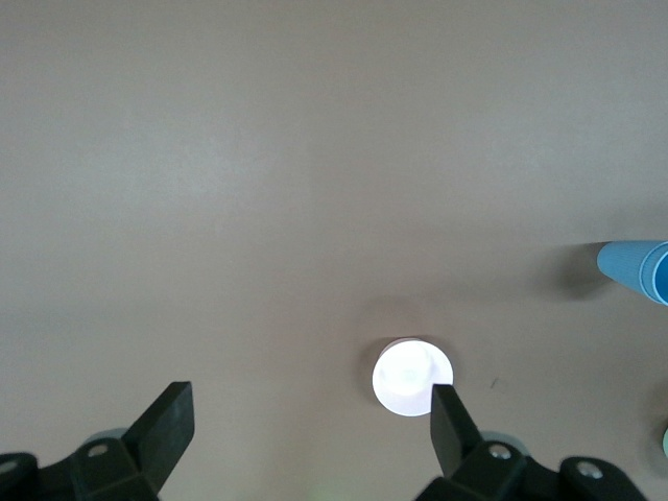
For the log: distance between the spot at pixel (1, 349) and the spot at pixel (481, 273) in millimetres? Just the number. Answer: 754
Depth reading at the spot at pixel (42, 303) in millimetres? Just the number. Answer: 618
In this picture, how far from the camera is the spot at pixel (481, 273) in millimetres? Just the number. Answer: 612
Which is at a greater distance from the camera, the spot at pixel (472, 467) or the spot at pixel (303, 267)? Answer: spot at pixel (303, 267)
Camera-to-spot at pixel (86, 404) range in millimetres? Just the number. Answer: 643
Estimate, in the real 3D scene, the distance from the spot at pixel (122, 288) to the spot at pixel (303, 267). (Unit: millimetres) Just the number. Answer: 279
